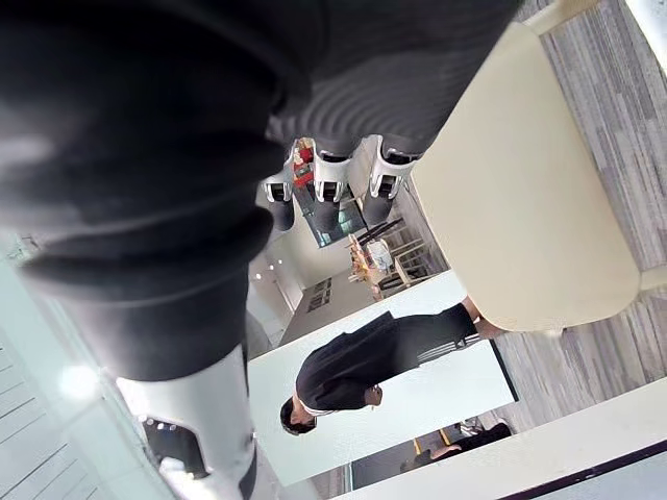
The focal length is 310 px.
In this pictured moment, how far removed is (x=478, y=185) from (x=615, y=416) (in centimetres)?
36.1

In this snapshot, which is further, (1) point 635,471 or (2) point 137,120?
(1) point 635,471

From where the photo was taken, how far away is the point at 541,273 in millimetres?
406

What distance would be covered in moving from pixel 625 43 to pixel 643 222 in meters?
0.546

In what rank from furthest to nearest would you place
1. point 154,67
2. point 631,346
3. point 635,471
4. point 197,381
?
point 631,346 → point 635,471 → point 197,381 → point 154,67

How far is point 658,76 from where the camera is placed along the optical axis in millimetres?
741

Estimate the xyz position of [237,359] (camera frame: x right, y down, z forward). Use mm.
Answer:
(-19, 21, 67)

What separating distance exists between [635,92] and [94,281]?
1242mm

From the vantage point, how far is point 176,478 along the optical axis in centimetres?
7.0

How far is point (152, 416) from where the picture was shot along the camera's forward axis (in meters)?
0.062

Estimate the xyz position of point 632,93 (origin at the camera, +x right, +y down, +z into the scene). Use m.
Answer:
(0.828, -0.453, 0.827)

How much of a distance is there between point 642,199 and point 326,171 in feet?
4.166

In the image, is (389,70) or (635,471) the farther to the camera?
(635,471)

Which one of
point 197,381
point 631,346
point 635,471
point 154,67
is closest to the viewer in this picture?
point 154,67

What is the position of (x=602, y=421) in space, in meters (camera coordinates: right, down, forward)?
(0.375, 0.217, 0.417)

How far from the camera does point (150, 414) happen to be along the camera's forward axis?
62 mm

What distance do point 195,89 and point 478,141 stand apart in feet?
1.446

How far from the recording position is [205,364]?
61 mm

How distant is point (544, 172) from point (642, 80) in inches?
29.81

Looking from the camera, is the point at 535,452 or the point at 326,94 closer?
the point at 326,94

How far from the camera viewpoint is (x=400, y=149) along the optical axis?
116mm

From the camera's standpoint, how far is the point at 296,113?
0.071m

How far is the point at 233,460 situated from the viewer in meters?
0.074
